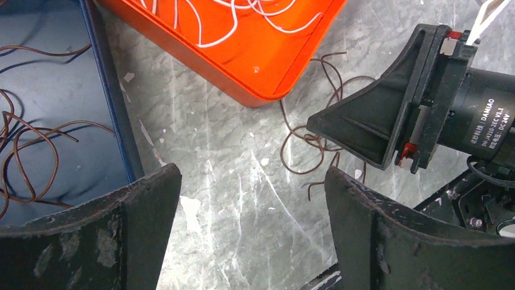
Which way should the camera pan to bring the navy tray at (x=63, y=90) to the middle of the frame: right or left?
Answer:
left
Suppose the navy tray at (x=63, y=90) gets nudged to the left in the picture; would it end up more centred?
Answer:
no
